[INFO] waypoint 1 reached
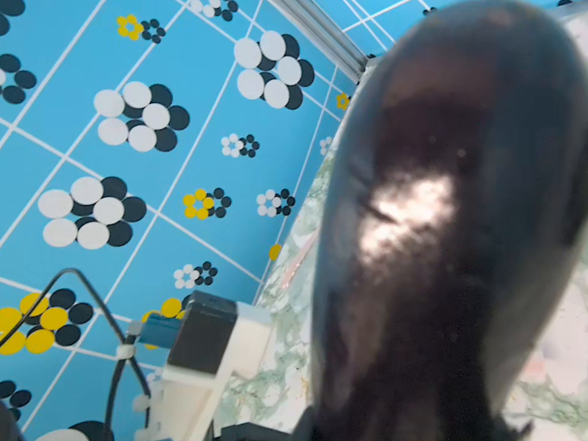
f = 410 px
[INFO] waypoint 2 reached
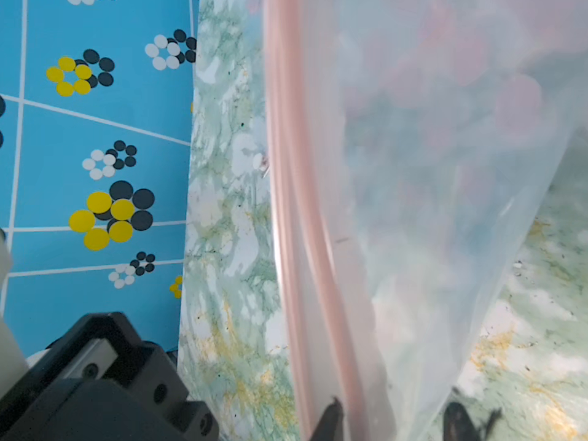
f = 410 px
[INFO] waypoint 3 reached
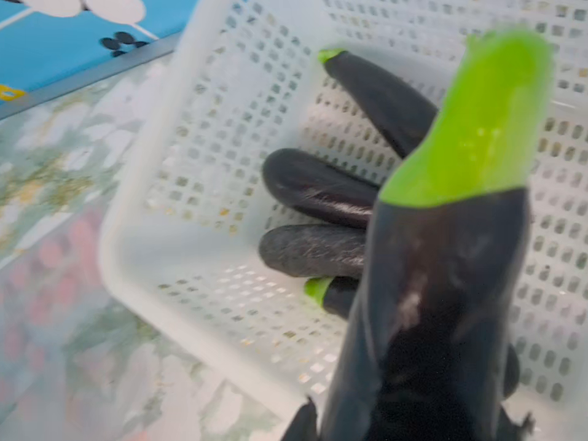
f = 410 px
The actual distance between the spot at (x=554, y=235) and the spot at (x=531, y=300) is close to 44 millimeters.
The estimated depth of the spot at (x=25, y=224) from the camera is 519 millimeters.
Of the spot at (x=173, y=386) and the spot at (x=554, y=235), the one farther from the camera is the spot at (x=173, y=386).
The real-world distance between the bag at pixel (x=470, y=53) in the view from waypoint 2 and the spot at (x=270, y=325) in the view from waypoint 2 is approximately 268 millimeters.
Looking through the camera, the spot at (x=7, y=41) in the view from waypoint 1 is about 568 millimeters away.
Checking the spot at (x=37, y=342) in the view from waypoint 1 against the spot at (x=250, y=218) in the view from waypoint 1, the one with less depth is the spot at (x=37, y=342) in the view from waypoint 1.
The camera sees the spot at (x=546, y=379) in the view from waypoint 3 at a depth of 238 millimeters.
